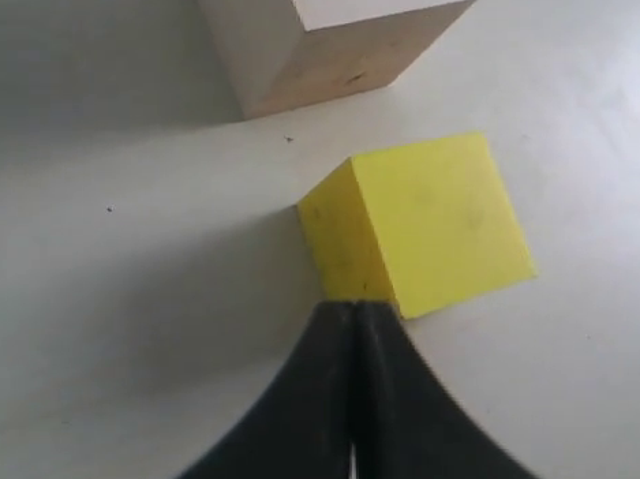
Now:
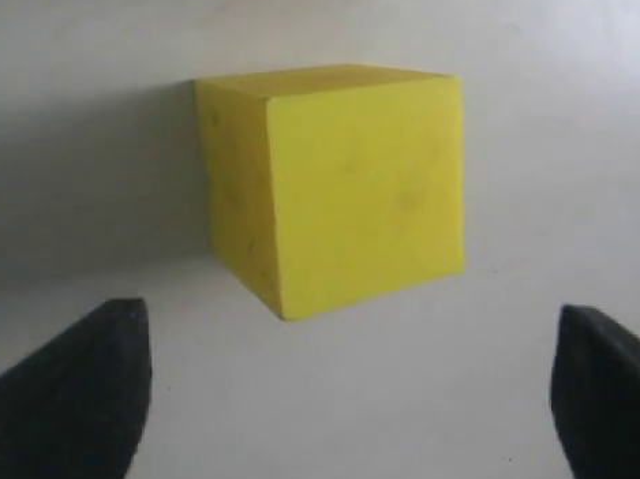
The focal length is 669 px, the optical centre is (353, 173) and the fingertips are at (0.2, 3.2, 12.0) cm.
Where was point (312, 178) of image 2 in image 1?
[397, 207]
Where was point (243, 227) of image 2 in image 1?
[356, 278]
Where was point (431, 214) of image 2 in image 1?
[495, 231]
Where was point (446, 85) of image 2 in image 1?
[474, 134]
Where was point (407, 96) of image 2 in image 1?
[448, 144]
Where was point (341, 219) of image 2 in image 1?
[426, 237]
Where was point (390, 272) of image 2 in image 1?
[478, 278]
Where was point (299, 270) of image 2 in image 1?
[405, 277]
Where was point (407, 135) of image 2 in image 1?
[457, 173]
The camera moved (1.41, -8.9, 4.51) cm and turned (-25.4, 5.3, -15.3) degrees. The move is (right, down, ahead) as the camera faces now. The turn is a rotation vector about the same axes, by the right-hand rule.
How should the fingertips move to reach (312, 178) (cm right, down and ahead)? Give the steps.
Match in image 1: (397, 207)
Lens distortion: small
Corrected for the turn = (397, 207) rotated by (25.4, -5.3, 15.3) degrees = (366, -97)
Parallax in y = -97 - 178 = -275 px
Pixels from centre = -97 - 173 = -270 px
Depth = (focal length × move down - pixels from centre × move ahead) / parallax = (669 × (-8.9) - (-270) × 4.51) / (-275) = (-5954.1 - (-1217.7)) / (-275) = -4736.4 / (-275) = 17.2 cm
Right of the camera = (x - centre x) × depth / focal length = (312 - 353) × 17.2 / 669 = -1.1 cm
Down from the camera = (y - centre y) × depth / focal length = (178 - 173) × 17.2 / 669 = 0.1 cm
From the fingertips = (right, down, depth) - fingertips = (-1.1, 0.1, 17.2) - (0.2, 3.2, 12.0) = (-1.3, -3.1, 5.2) cm
Would closing now pinch that exact spot? no
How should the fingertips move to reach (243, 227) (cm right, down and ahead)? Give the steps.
Match in image 1: (356, 278)
Lens distortion: small
Corrected for the turn = (356, 278) rotated by (25.4, -5.3, 15.3) degrees = (305, -33)
Parallax in y = -33 - 227 = -260 px
Pixels from centre = -33 - 173 = -206 px
Depth = (focal length × move down - pixels from centre × move ahead) / parallax = (669 × (-8.9) - (-206) × 4.51) / (-260) = (-5954.1 - (-929.06)) / (-260) = -5025.04 / (-260) = 19.3 cm
Right of the camera = (x - centre x) × depth / focal length = (243 - 353) × 19.3 / 669 = -3.2 cm
Down from the camera = (y - centre y) × depth / focal length = (227 - 173) × 19.3 / 669 = 1.6 cm
From the fingertips = (right, down, depth) - fingertips = (-3.2, 1.6, 19.3) - (0.2, 3.2, 12.0) = (-3.4, -1.6, 7.3) cm
Would closing now pinch that exact spot? no
